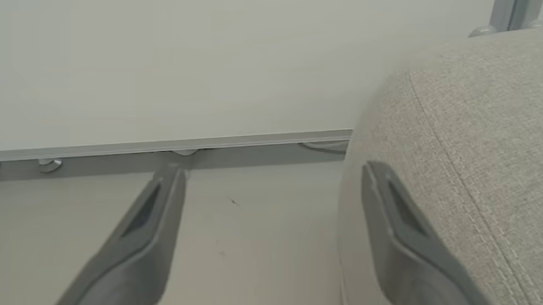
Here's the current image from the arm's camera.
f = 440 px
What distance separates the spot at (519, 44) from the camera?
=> 30.8 centimetres
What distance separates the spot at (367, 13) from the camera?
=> 59.4 centimetres
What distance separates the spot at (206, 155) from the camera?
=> 80.6 centimetres
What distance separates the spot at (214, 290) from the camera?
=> 57.7 centimetres
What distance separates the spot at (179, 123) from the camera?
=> 69.3 centimetres
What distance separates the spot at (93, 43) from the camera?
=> 60.0 centimetres
